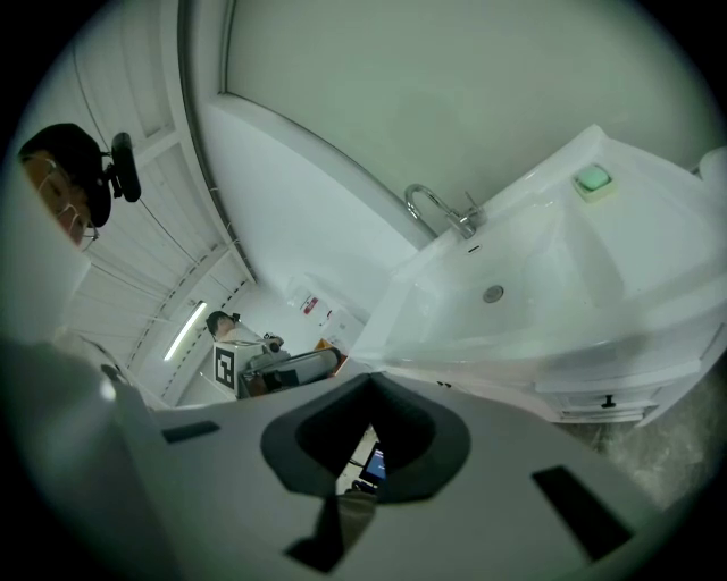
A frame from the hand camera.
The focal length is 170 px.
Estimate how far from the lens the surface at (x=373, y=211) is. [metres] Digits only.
0.713

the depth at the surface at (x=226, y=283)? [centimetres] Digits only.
262.7

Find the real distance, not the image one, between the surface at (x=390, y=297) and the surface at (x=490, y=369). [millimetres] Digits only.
586

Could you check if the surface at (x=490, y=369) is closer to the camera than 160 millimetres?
no

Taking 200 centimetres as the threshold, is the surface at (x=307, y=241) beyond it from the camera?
no

